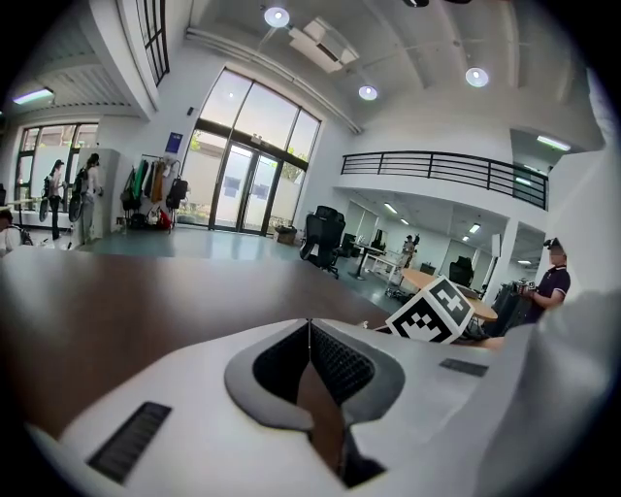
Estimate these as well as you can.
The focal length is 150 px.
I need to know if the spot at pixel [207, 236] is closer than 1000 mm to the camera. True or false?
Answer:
false
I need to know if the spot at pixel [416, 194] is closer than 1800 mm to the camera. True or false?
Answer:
false
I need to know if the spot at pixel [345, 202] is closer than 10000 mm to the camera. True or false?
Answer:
true
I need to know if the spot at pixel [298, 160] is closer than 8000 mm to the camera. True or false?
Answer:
true
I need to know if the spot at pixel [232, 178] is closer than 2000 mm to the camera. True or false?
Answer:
false
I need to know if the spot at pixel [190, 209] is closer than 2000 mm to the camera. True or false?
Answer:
false
